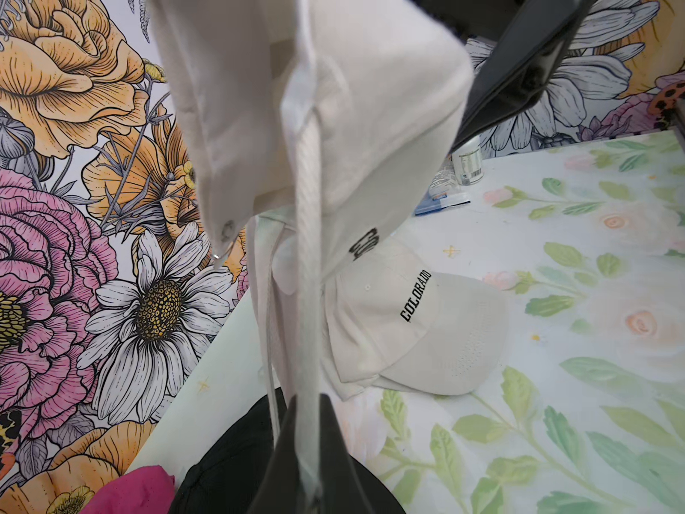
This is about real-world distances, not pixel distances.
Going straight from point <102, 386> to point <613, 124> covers 39.2 inches.
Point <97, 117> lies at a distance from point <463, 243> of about 24.6 inches.
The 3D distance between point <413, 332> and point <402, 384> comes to 2.5 inches.
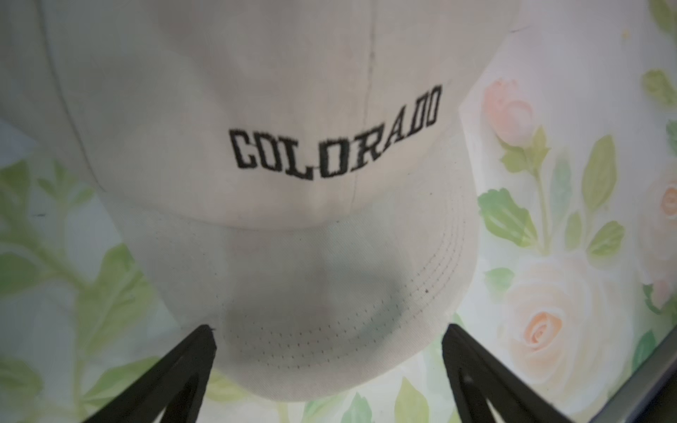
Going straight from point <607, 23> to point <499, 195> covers 5.8 inches.
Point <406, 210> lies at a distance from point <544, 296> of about 4.7 inches.
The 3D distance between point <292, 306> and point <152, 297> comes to 2.5 inches.
